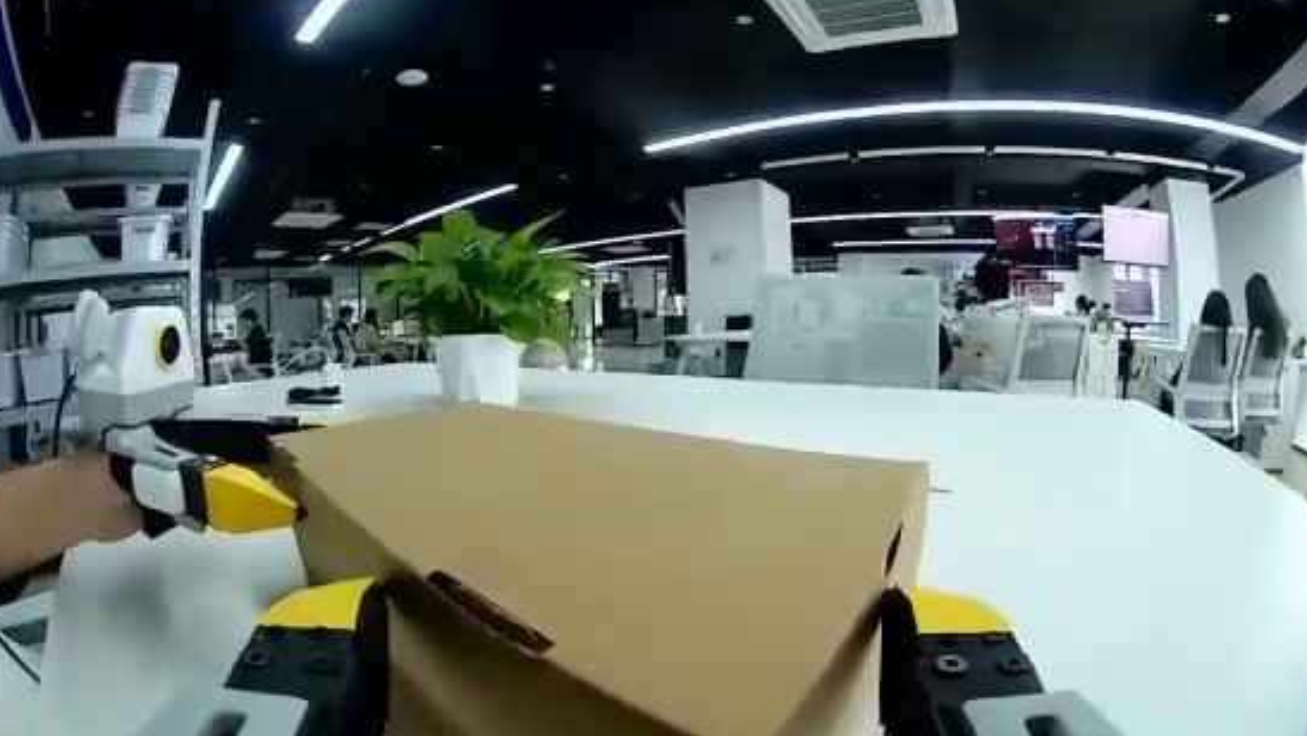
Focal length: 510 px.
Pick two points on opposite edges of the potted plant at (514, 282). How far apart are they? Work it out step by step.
Physical size ≈ 25.5 cm
Endpoints: (429, 334), (562, 254)
Size in pixels = sqrt((562 - 429)^2 + (334 - 254)^2) = 155 px
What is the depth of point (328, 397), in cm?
92.8
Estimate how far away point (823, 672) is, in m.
0.07
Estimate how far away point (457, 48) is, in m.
2.62
